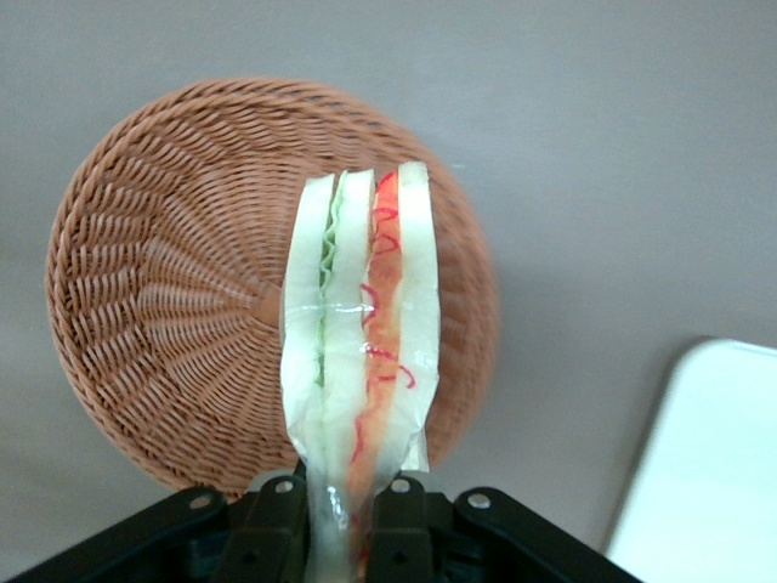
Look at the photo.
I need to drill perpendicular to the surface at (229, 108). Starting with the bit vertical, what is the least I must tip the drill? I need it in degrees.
63
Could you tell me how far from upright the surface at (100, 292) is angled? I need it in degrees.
30
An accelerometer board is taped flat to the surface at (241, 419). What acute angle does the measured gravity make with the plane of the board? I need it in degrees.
84
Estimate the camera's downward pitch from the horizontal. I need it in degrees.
78
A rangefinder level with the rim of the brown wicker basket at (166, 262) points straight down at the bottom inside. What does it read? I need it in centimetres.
4.7
